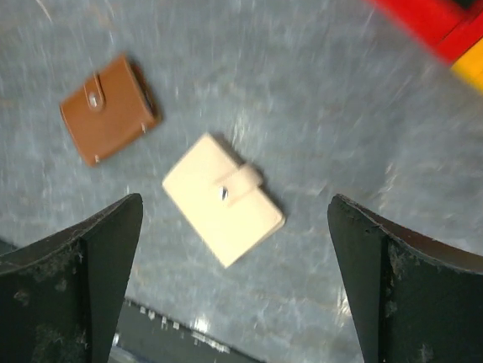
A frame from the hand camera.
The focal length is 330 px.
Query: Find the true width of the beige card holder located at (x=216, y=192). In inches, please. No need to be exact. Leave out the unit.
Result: 4
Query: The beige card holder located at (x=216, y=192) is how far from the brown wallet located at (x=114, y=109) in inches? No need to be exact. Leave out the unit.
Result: 5
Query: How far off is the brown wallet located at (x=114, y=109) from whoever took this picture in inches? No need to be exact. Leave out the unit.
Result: 13
